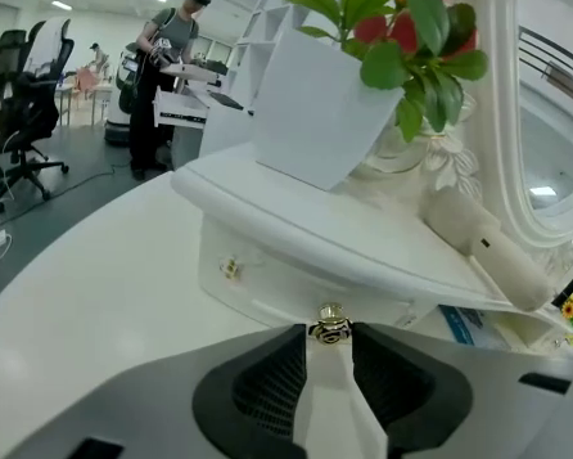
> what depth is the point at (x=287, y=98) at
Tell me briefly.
Roughly 8.4 cm.
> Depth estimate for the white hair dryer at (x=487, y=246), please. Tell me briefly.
Roughly 9.1 cm from the viewpoint.
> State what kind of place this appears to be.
It appears to be an indoor office or lab-like room with a dark floor and office chairs.
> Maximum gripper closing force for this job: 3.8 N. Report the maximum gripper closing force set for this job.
3.8 N
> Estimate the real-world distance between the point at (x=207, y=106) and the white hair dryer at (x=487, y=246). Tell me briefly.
About 132.3 cm, straight-line.
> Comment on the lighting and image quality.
The scene is brightly lit, with wide-angle distortion and a somewhat soft image.
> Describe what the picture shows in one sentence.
A gripper with black ridged fingertips is at an ornate knob on a white vanity that holds a leafy plant in a white planter, with a person standing at another workstation in the background.
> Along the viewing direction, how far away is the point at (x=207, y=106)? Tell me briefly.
Somewhere near 101.9 cm.
